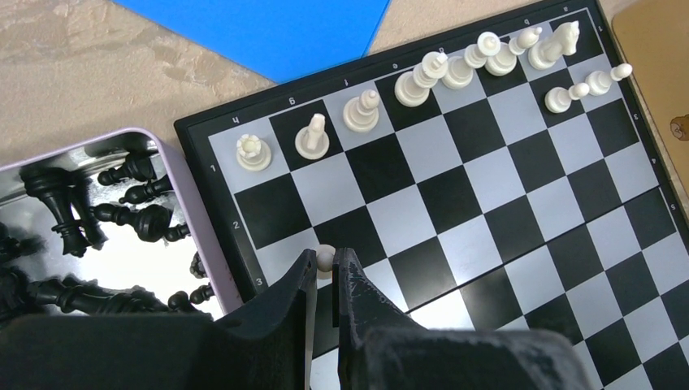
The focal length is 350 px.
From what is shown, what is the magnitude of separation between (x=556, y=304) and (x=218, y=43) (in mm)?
252

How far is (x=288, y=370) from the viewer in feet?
0.24

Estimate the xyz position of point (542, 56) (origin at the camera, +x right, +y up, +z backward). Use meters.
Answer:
(0.117, 0.086, -0.211)

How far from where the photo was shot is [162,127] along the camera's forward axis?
193mm

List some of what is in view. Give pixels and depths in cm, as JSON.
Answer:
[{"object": "blue sheet", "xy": [261, 28], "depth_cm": 20.3}, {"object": "white pawn", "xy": [325, 258], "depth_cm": 13.7}, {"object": "board", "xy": [487, 220], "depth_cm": 20.5}]

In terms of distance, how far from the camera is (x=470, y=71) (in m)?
0.20

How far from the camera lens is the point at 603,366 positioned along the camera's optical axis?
212mm

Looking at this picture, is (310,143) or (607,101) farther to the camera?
(607,101)

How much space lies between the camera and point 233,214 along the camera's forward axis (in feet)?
0.59

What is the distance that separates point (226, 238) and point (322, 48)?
0.405 feet

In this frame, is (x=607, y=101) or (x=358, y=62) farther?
(x=607, y=101)

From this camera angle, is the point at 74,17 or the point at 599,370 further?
the point at 599,370

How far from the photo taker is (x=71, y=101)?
18.6cm

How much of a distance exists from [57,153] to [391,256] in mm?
159

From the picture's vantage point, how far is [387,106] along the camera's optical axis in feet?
0.65

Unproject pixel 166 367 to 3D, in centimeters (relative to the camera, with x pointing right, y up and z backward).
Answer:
(-1.7, -1.5, -3.1)

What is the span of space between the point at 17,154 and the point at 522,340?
242mm

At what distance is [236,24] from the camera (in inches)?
7.90
